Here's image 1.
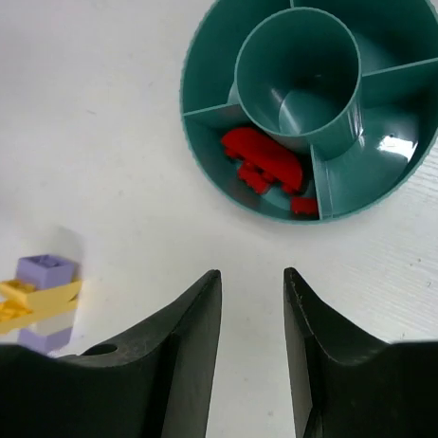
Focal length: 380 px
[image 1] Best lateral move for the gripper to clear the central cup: left.
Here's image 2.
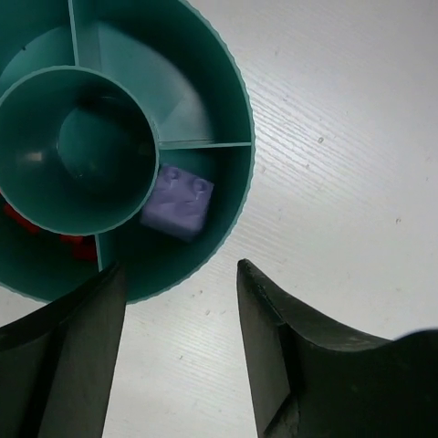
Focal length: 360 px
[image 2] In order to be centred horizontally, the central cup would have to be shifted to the right.
